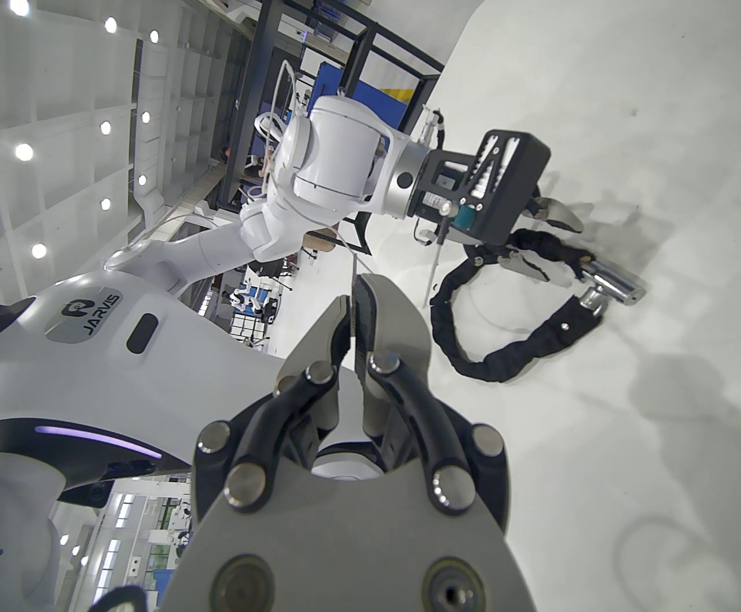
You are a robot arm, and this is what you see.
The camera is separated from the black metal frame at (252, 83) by 37 in.
